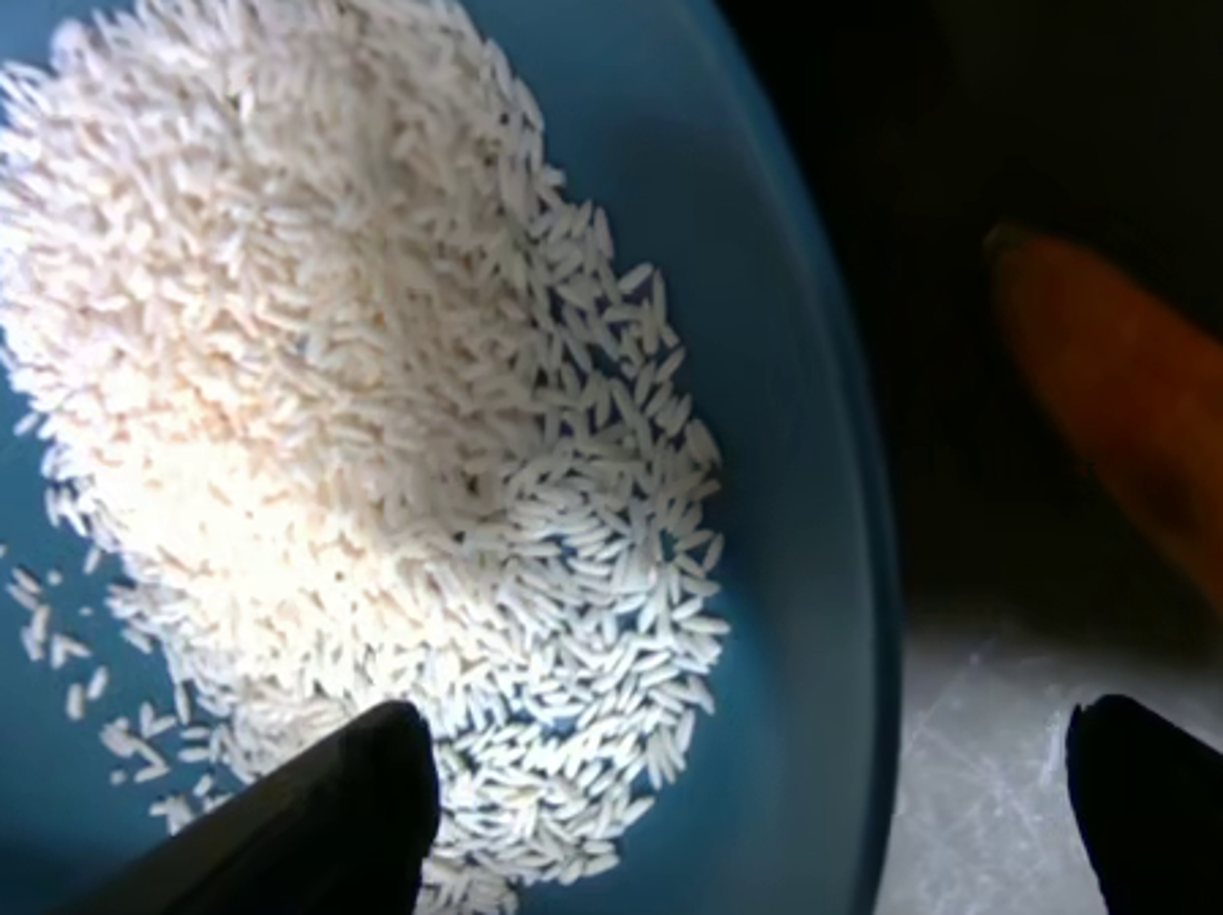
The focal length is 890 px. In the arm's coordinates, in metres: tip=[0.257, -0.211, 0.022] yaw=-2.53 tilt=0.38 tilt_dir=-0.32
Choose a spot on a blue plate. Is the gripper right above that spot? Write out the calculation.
Blue plate: pixel (4, 826)
Where the gripper would land: (767, 689)
Gap right in the picture ≈ -0.140 m
Gap up in the picture ≈ -0.046 m
Picture right, in the arm's axes = (cos(yaw), sin(yaw)) = (cos(-2.53), sin(-2.53)) = (-0.819, -0.574)
Picture up, in the arm's axes = (-sin(yaw), cos(yaw)) = (0.574, -0.819)
Move = gap right · picture right + gap up · picture up = -0.140 · (-0.819, -0.574) + (-0.046) · (0.574, -0.819) = (0.088, 0.118) m
New position = tip + move = (0.257, -0.211) + (0.088, 0.118) = (0.345, -0.093) m
Distance to move = √(0.088² + 0.118²) = 0.147 m
Lined up (within 0.02 m)? 0.147 ≥ 0.02, so no
